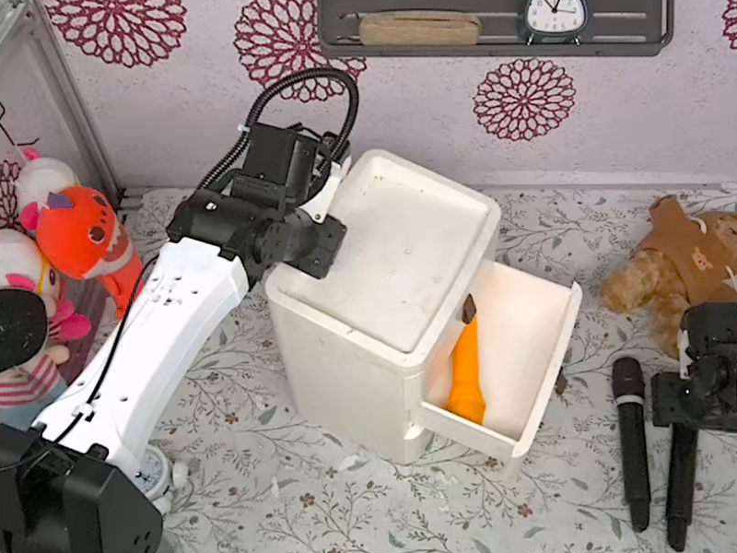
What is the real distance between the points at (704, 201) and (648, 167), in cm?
11.6
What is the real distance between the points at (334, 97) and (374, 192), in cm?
30.4
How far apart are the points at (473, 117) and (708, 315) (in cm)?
54.9
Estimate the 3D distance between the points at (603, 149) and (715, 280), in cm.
31.5
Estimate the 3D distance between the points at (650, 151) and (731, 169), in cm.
16.2
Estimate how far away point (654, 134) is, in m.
1.206
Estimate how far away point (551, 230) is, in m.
1.185
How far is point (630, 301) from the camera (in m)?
0.968
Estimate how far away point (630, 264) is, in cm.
100.2
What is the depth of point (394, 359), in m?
0.728
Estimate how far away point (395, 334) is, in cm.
75.7
